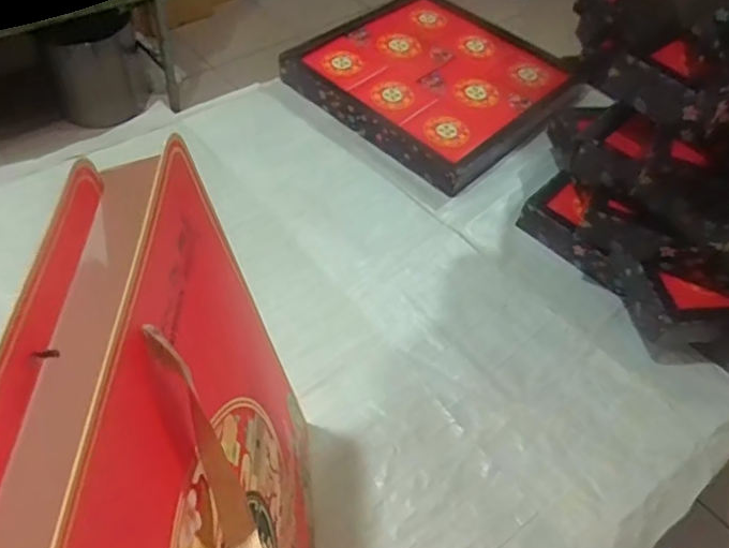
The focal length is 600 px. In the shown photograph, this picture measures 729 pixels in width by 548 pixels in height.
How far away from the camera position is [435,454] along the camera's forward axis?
725 mm

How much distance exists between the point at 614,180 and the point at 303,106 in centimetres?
55.8

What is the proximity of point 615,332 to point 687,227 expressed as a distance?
177mm

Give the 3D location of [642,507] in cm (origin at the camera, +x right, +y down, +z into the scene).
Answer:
(33.0, 27.7, 72.5)

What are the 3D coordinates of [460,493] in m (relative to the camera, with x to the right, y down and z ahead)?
(0.111, 0.255, 0.705)

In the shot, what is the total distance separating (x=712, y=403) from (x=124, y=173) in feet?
2.53

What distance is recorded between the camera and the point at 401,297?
845 millimetres

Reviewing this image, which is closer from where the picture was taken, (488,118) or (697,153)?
(697,153)

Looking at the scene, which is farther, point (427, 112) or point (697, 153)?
point (427, 112)

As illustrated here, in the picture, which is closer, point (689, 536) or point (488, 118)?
point (488, 118)

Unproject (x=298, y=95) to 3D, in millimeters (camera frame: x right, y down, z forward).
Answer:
(-119, -322, 1074)

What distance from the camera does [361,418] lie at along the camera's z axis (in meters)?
0.74

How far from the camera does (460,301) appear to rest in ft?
2.85

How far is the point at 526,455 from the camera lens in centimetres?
74.4

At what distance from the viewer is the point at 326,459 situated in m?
0.71

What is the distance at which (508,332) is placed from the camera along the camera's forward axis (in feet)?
2.78

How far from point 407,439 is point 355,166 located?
1.500 ft

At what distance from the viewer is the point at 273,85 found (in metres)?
1.09

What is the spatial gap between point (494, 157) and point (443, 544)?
1.994 feet

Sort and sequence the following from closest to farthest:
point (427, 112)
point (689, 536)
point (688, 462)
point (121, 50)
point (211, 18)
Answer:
point (688, 462) → point (427, 112) → point (689, 536) → point (121, 50) → point (211, 18)

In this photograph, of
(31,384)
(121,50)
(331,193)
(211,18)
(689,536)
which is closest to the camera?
(31,384)

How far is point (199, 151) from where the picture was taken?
1.01m

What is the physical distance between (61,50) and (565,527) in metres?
1.71
